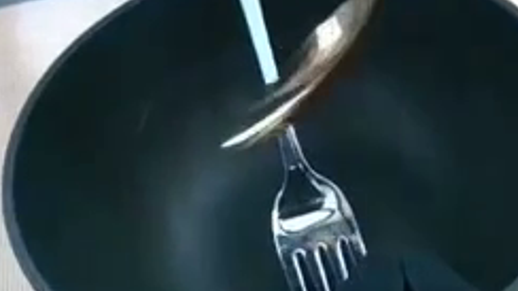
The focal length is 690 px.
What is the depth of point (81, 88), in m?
0.210
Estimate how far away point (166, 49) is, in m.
0.231
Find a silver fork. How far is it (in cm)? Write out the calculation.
Pixel: (317, 234)
Opposite edges: (273, 233), (349, 207)
Span in the image = √((349 − 273)² + (233 − 207)²) = 80 px
True span ≈ 2.6 cm
Distance from the camera = focal length × true span / span in the image = 690 × 2.6 / 80 = 22.4 cm
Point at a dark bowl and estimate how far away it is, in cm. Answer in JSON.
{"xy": [444, 124], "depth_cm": 23.3}
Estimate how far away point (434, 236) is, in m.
0.227
